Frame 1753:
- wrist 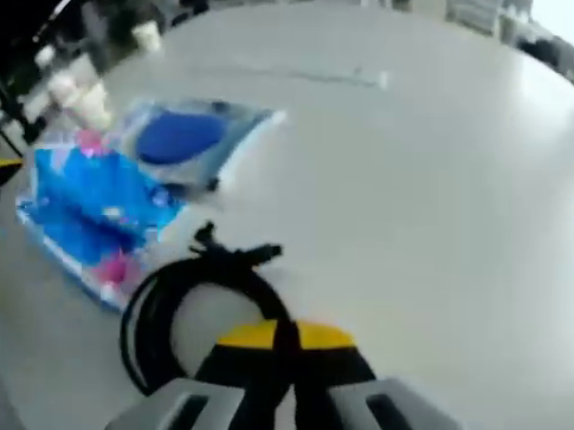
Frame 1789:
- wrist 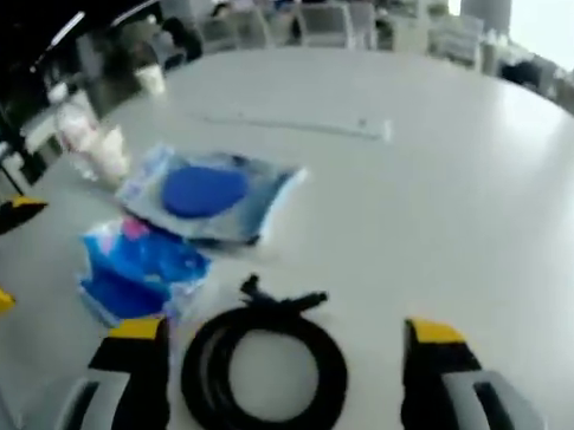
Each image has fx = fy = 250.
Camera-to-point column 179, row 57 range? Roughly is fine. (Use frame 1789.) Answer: 234 cm
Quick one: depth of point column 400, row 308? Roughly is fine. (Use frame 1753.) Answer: 13 cm
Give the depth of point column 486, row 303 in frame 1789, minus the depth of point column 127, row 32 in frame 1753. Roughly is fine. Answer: -295 cm
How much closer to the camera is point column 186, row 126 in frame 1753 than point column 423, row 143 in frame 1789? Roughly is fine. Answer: 6 cm
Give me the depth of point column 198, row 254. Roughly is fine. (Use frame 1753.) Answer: 17 cm
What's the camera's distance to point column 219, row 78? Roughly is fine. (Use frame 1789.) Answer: 57 cm
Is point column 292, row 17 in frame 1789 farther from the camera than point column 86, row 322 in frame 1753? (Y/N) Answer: Y
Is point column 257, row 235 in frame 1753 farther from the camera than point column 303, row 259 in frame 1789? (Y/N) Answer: N
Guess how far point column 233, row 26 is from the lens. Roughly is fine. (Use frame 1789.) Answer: 192 cm
